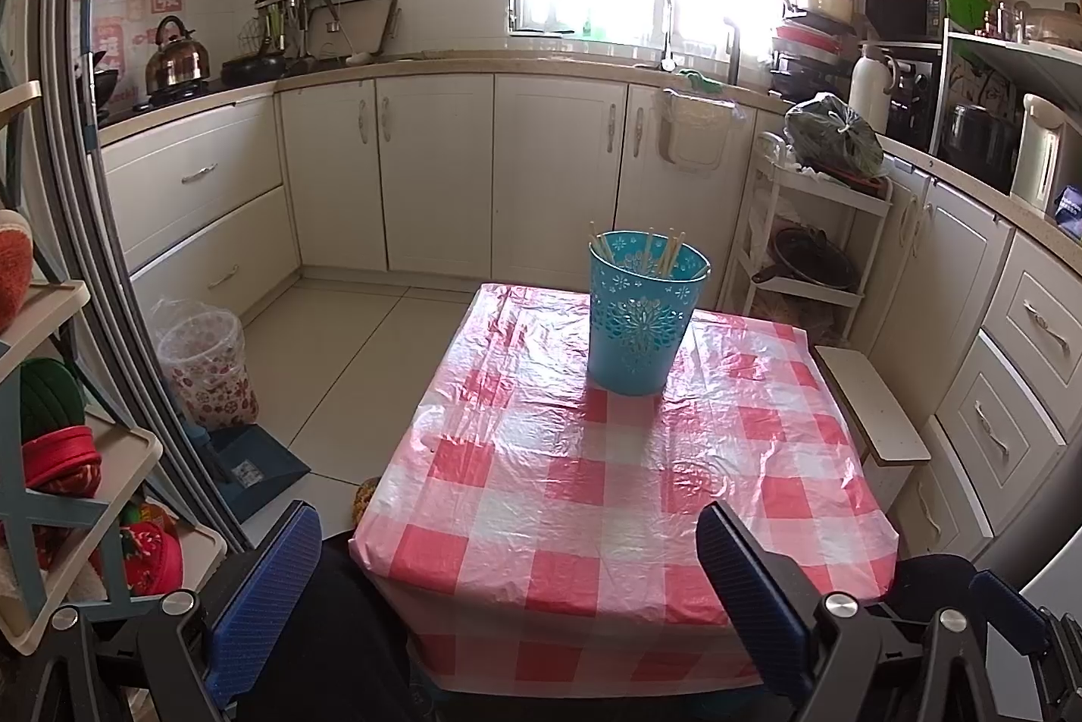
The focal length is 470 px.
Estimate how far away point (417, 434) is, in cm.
46.4
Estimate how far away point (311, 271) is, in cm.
163.0
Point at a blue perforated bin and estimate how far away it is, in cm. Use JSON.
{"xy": [642, 312], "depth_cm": 45.6}
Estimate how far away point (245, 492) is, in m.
0.849
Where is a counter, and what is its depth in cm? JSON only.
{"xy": [623, 488], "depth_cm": 42.1}
